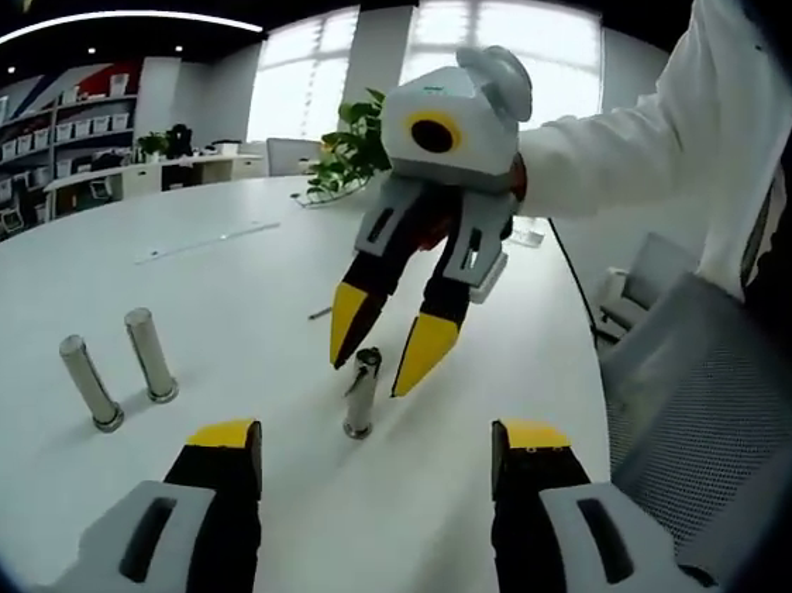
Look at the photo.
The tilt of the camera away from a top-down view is 63 deg.
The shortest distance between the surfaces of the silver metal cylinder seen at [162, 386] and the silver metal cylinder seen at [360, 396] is 12 centimeters.
